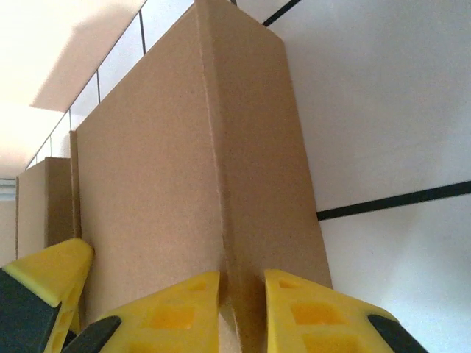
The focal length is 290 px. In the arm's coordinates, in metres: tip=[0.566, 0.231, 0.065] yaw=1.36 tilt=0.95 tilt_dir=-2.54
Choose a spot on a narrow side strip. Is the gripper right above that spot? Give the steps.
Narrow side strip: at (265, 147)
Going straight down, the gripper lands at: (241, 286)
Offset right in the picture ≈ 0.000 m
Offset up in the picture ≈ 0.047 m
Picture right, in the arm's axes = (cos(yaw), sin(yaw)) = (cos(1.36), sin(1.36)) = (0.209, 0.978)
Picture up, in the arm's axes = (-sin(yaw), cos(yaw)) = (-0.978, 0.209)
Move = offset right × picture right + offset up × picture up = 0.000 × (0.209, 0.978) + 0.047 × (-0.978, 0.209) = (-0.046, 0.010) m
New position = tip + move = (0.566, 0.231) + (-0.046, 0.010) = (0.520, 0.241) m
Length of the move = √((-0.046)² + 0.010²) = 0.047 m
Lined up (within 0.02 m)? 0.047 ≥ 0.02, so no
